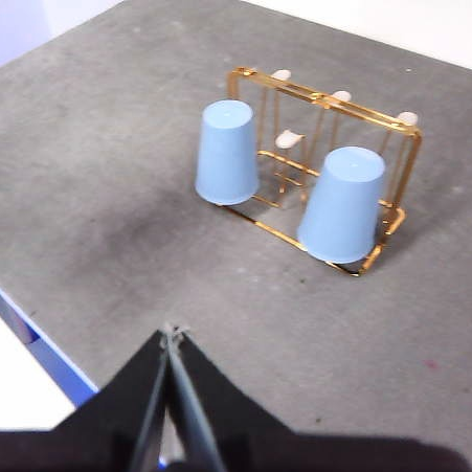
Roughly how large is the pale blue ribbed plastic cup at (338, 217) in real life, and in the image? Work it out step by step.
Physical size ≈ 12.6 cm
Edges: (332, 262), (349, 146)
Size in pixels = √((349 - 332)² + (262 - 146)²) = 117 px
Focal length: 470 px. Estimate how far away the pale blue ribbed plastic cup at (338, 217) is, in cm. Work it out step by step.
Depth = focal length × physical size / size in pixels = 470 × 12.6 / 117 = 50.6 cm
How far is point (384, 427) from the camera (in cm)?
45.1
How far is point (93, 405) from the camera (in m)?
0.09
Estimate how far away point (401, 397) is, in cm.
46.6
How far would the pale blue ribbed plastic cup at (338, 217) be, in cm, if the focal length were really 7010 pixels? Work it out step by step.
Depth = focal length × physical size / size in pixels = 7010 × 12.6 / 117 = 754.9 cm
